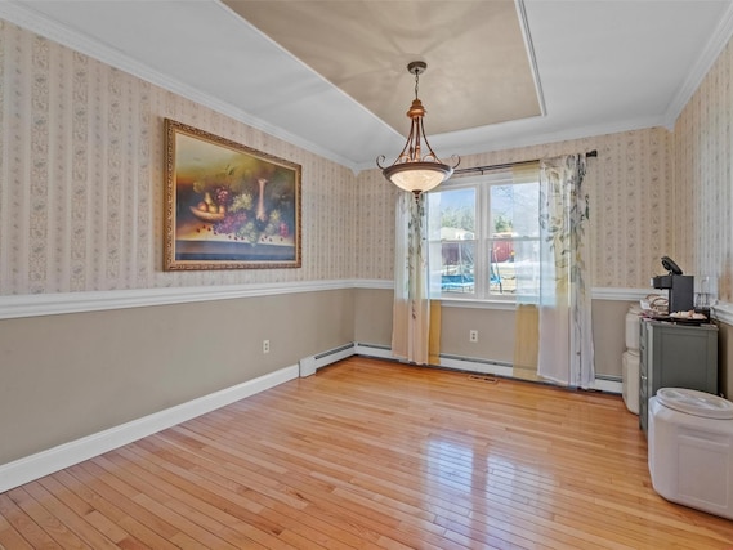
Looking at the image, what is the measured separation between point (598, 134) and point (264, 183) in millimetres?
3173

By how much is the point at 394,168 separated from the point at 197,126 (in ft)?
5.58

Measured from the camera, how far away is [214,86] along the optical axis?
290 cm

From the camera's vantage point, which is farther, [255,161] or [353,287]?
[353,287]

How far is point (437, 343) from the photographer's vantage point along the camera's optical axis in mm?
4275

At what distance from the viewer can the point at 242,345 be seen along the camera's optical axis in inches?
134

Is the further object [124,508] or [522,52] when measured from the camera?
[522,52]

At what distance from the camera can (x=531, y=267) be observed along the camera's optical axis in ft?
12.3

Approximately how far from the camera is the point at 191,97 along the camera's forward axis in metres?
2.93

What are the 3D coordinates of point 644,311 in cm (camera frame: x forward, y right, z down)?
(271, 207, 27)

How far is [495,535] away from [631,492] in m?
0.88

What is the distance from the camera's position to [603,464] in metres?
2.23

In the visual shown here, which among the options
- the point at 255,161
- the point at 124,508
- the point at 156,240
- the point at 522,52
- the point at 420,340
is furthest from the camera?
the point at 420,340

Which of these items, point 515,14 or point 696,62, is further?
point 696,62

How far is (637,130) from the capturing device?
329 centimetres

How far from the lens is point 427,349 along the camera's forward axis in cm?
426

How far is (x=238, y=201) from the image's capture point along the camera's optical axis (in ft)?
10.8

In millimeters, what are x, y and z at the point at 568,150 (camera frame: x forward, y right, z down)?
(3592, 1981, -1220)

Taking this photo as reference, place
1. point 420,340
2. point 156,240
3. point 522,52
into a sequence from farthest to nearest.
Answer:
point 420,340, point 156,240, point 522,52

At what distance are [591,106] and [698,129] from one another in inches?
31.1

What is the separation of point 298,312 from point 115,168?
2.08m

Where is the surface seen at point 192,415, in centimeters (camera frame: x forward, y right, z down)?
(296, -135, 110)

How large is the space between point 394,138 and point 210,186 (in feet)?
6.26
